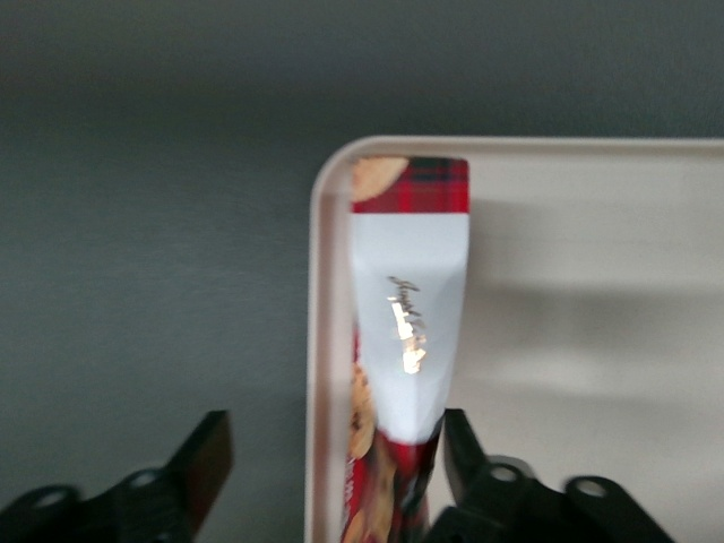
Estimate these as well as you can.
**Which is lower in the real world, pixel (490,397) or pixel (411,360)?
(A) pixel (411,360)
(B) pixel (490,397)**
(B) pixel (490,397)

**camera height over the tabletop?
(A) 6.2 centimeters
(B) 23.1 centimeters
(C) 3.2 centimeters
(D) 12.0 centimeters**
(B) 23.1 centimeters

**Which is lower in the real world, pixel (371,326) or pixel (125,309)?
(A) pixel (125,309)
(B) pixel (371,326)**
(A) pixel (125,309)

